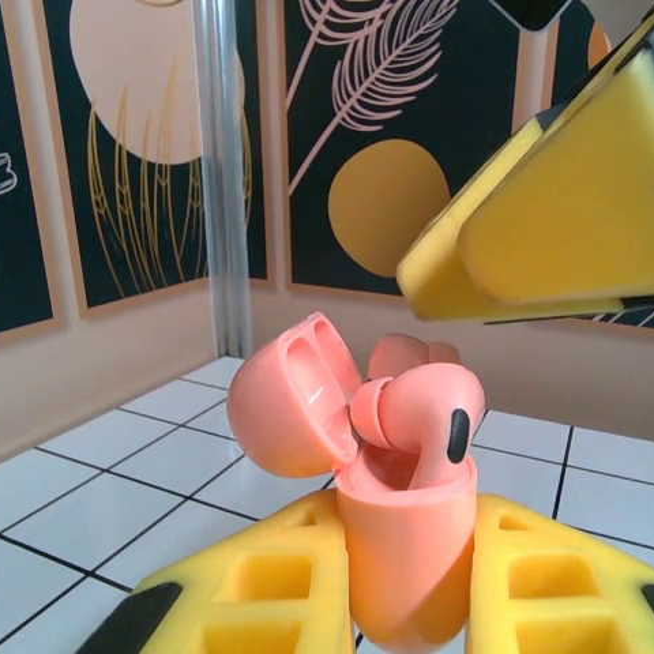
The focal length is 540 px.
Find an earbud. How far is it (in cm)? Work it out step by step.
Position in the image: (425, 412)
Opposite edges: (369, 443), (484, 409)
Apparent span = sqrt((484 - 369)^2 + (443 - 409)^2) = 120 px
Physical span ≈ 1.9 cm
Depth = focal length * physical span / apparent span = 540 * 1.9 / 120 = 8.6 cm
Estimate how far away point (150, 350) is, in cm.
72.4
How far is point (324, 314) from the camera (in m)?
0.799
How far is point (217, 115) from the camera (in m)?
0.752
